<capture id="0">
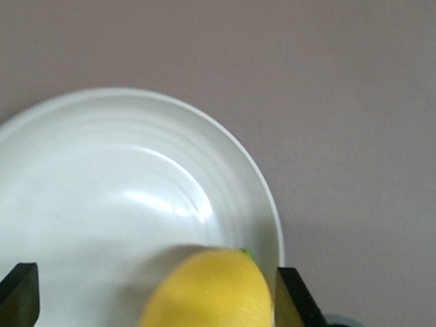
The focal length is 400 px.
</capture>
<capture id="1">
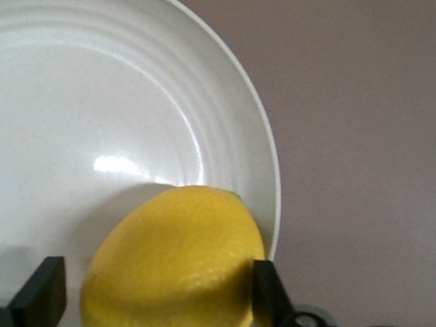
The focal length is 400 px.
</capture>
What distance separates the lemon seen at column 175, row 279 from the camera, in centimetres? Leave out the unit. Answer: 14.3
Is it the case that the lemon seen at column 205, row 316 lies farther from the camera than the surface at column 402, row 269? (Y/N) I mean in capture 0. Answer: N
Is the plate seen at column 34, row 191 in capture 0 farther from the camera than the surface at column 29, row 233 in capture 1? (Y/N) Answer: Y
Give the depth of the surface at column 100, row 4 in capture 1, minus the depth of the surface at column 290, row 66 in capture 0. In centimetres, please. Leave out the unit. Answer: -12.4
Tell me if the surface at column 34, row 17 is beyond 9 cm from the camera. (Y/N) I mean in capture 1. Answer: Y
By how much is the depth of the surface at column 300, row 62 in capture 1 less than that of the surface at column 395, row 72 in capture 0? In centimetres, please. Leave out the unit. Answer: 10.4
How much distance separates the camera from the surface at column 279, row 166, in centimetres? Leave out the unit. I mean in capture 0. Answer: 28.5
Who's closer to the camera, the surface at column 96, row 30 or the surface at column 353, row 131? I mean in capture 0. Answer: surface at column 96, row 30
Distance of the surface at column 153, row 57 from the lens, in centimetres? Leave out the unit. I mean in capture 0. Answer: 24.4
